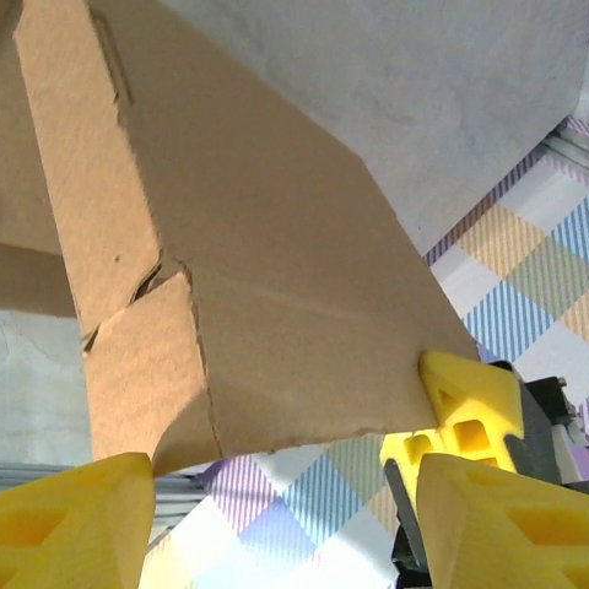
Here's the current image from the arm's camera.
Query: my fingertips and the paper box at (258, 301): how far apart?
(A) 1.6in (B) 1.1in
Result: (A) 1.6in
